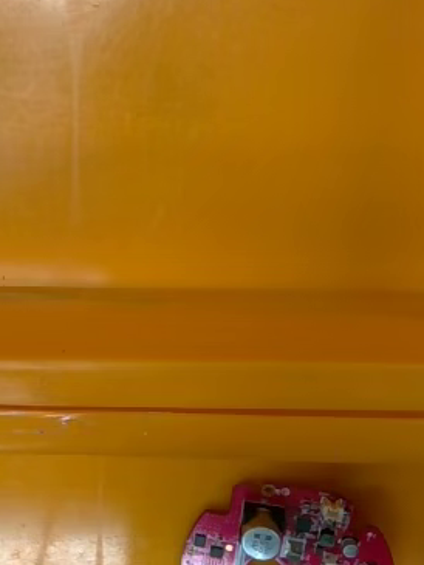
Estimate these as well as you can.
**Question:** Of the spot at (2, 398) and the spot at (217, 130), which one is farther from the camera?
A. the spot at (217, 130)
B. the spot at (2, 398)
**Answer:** A

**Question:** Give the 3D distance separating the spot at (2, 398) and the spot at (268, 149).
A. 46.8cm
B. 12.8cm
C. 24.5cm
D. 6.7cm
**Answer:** B

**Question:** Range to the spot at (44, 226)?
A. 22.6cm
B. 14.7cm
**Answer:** A

